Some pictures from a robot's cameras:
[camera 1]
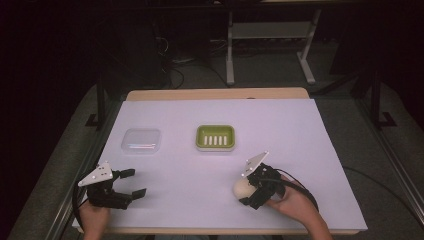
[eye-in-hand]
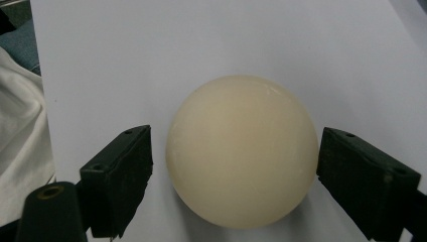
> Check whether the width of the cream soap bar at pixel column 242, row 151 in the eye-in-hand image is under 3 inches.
yep
